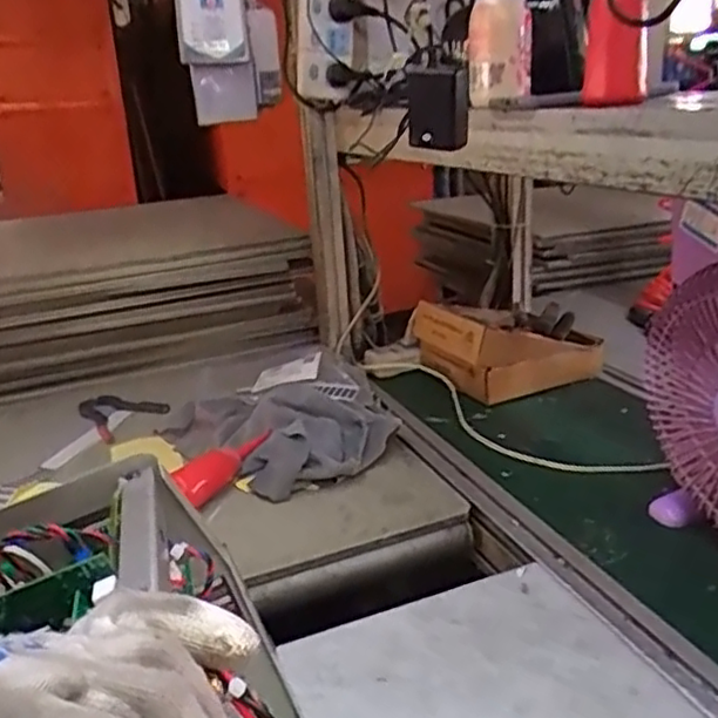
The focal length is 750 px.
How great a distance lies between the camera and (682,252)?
29.63 inches

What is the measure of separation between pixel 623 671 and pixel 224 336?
89.2 cm

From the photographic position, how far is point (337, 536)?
0.762 metres

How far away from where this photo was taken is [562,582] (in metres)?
0.679

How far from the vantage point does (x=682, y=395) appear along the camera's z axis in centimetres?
68.2

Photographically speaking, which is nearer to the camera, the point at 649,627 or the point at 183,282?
the point at 649,627

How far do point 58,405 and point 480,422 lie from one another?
2.150 feet

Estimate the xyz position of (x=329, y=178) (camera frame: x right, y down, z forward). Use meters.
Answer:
(-0.043, -0.261, 1.082)

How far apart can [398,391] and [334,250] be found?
237 mm

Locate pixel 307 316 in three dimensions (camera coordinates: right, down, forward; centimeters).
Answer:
(-8.9, -7.5, 130.1)

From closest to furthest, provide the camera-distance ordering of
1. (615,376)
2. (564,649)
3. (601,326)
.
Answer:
(564,649) < (615,376) < (601,326)

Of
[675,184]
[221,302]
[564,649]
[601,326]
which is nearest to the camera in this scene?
[675,184]

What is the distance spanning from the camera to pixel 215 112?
0.908 metres

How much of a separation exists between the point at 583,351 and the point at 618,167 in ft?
1.750

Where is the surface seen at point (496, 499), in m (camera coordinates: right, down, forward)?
(0.152, 0.154, 0.821)

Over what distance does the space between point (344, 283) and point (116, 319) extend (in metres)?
0.381

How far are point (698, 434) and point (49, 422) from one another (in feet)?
3.039

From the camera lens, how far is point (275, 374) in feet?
3.659

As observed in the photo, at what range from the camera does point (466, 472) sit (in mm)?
881

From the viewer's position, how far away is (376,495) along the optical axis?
0.837 m

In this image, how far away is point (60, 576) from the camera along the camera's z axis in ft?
1.093

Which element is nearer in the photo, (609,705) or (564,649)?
(609,705)

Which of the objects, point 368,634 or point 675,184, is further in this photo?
point 368,634
